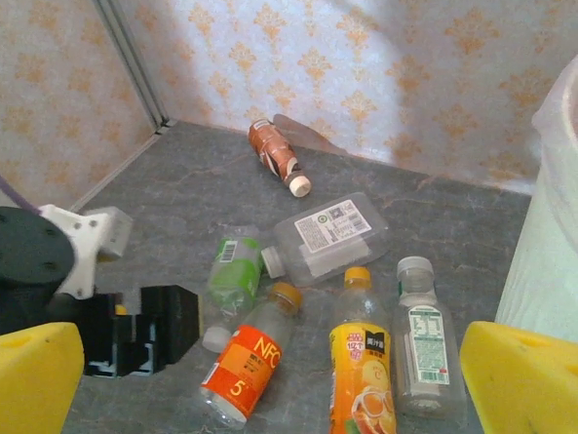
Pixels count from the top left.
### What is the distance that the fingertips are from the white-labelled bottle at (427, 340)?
Close to 0.327 m.

